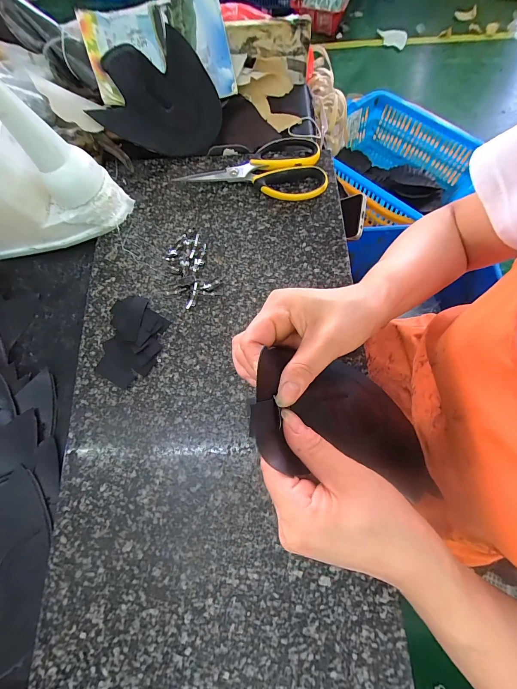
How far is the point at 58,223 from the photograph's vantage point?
0.400 m

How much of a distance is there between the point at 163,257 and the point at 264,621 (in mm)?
421

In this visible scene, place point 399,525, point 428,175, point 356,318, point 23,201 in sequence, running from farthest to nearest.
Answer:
1. point 428,175
2. point 23,201
3. point 356,318
4. point 399,525

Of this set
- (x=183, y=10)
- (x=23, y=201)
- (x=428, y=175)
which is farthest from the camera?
(x=428, y=175)

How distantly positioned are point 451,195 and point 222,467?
1385mm

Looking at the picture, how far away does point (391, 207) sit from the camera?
102.6 centimetres

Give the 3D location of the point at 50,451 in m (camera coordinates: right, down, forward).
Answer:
(-0.239, 0.124, 0.355)

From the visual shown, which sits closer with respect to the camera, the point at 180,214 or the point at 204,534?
the point at 204,534

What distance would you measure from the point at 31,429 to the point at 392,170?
1.482 m

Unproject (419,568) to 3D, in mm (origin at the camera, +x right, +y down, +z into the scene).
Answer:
(91, 127, 175)

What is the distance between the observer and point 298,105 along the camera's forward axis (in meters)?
0.525

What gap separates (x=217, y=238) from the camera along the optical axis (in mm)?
424

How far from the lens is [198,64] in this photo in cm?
44.8

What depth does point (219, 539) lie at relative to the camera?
1.026ft

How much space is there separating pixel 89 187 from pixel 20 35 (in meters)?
0.258

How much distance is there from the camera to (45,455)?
352mm

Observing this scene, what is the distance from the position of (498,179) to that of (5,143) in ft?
1.636

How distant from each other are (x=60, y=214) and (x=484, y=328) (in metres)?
0.481

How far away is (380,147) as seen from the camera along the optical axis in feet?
4.326

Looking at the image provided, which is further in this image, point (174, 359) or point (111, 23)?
point (111, 23)

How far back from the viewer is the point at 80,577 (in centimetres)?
30.8

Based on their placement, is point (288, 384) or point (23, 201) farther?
point (23, 201)

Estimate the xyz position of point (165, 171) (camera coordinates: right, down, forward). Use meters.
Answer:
(-0.140, -0.260, 0.464)
